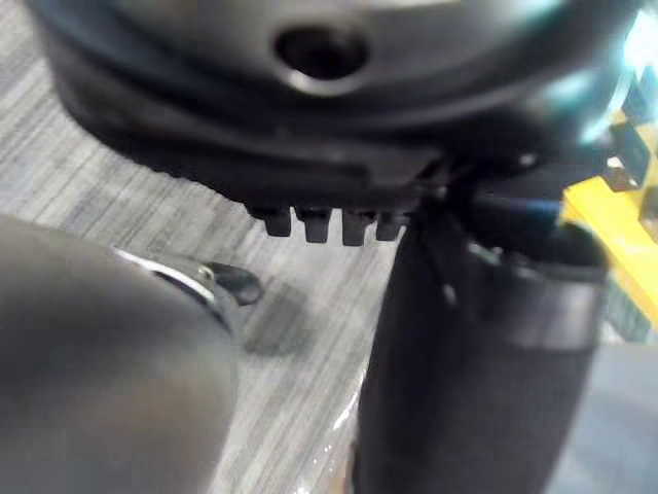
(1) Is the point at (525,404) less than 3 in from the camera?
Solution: yes
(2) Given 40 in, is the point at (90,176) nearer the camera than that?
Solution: yes
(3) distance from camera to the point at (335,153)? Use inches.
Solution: Looks like 1.8 in.
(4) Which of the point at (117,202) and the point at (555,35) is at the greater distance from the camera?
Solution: The point at (117,202), it's more distant.
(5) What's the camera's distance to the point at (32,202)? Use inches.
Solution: About 18.9 in from the camera.
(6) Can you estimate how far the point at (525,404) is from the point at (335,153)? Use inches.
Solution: Close to 1.9 in.
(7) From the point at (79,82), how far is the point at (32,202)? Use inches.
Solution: ~25.1 in
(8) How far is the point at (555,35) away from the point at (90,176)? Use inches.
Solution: Straight line: 25.8 in.
